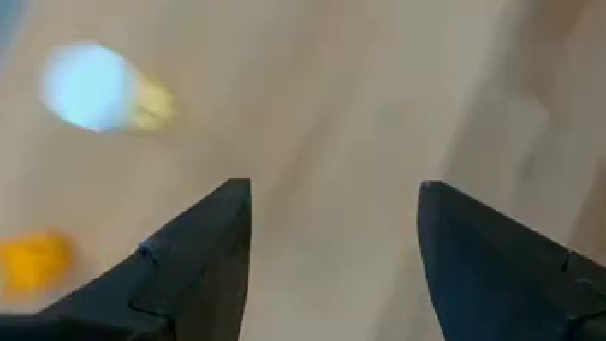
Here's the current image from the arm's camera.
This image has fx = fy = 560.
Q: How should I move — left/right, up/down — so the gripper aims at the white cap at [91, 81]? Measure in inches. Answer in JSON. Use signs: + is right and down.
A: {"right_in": -2.9, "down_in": -0.2}
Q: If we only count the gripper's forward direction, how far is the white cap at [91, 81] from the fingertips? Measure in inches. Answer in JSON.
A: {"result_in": 2.8}
